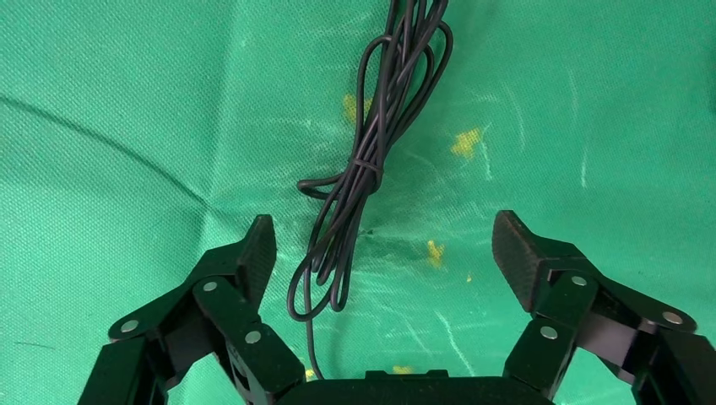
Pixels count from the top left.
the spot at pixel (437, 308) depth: 206 mm
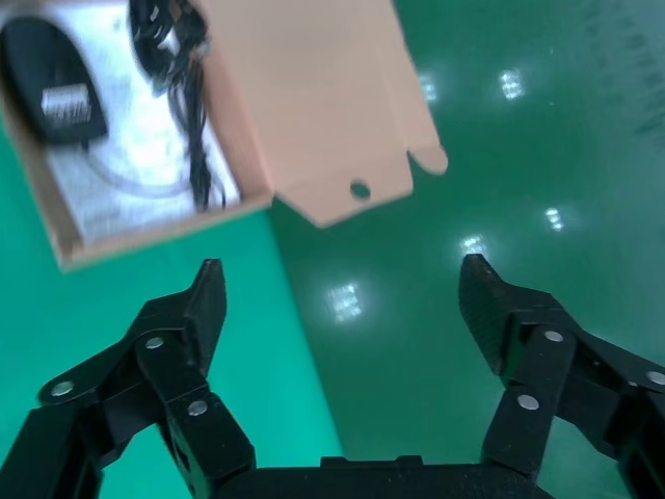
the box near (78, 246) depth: 346 mm
